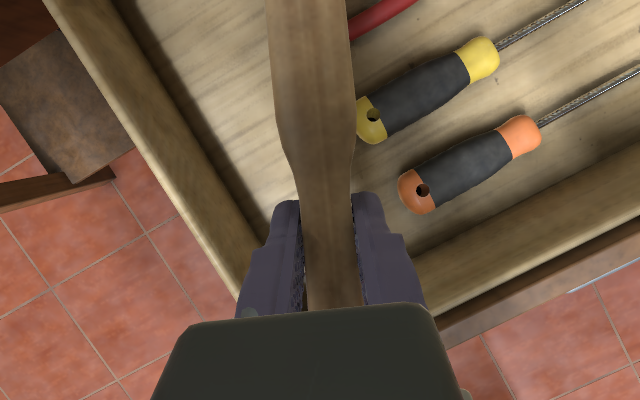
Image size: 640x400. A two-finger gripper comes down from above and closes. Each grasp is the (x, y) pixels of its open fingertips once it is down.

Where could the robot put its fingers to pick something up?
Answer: [[445, 129], [478, 193]]

